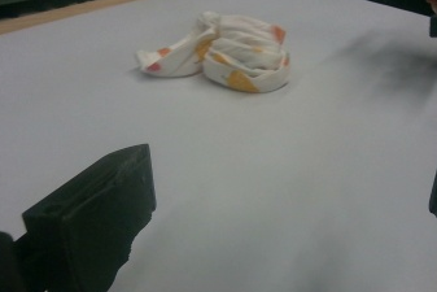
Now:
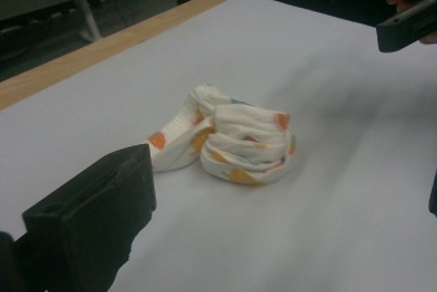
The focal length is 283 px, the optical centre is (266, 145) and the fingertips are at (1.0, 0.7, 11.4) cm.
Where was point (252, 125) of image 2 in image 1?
[251, 31]
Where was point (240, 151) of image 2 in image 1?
[239, 54]
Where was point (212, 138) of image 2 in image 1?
[214, 43]
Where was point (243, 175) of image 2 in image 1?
[240, 78]
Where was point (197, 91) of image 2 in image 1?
[205, 15]
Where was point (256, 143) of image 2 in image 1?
[253, 47]
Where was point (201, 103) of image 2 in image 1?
[207, 24]
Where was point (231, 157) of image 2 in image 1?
[231, 60]
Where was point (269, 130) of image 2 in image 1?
[266, 38]
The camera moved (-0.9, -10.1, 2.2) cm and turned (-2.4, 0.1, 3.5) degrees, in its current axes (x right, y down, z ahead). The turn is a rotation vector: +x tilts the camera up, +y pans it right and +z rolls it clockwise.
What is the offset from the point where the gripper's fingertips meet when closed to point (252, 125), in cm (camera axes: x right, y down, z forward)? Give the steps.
In image 1: (251, 31)
Lens distortion: small
Without the rotation = (251, 31) rotated by (2.4, -0.1, -3.5) degrees = (243, 18)
Disparity in y = 18 - 125 = -107 px
Pixels from centre = 18 - 145 = -127 px
Depth = (focal length * move down - pixels from centre * move ahead) / disparity = (283 * (-10.1) - (-127) * 2.2) / (-107) = (-2858.3 - (-279.4)) / (-107) = -2578.9 / (-107) = 24.1 cm
Right of the camera = (x - centre x) * depth / focal length = (252 - 266) * 24.1 / 283 = -1.2 cm
Down from the camera = (y - centre y) * depth / focal length = (125 - 145) * 24.1 / 283 = -1.7 cm
Offset = (right, down, depth) - fingertips = (-1.2, -1.7, 24.1) - (1.0, 0.7, 11.4) = (-2.2, -2.4, 12.7) cm
Is that point where the fingertips would close? no
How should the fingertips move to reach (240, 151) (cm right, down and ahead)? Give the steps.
In image 1: (239, 54)
Lens distortion: small
Without the rotation = (239, 54) rotated by (2.4, -0.1, -3.5) degrees = (232, 43)
Disparity in y = 43 - 151 = -108 px
Pixels from centre = 43 - 145 = -102 px
Depth = (focal length * move down - pixels from centre * move ahead) / disparity = (283 * (-10.1) - (-102) * 2.2) / (-108) = (-2858.3 - (-224.4)) / (-108) = -2633.9 / (-108) = 24.4 cm
Right of the camera = (x - centre x) * depth / focal length = (240 - 266) * 24.4 / 283 = -2.2 cm
Down from the camera = (y - centre y) * depth / focal length = (151 - 145) * 24.4 / 283 = 0.5 cm
Offset = (right, down, depth) - fingertips = (-2.2, 0.5, 24.4) - (1.0, 0.7, 11.4) = (-3.2, -0.2, 13.0) cm
Is that point where the fingertips would close? no
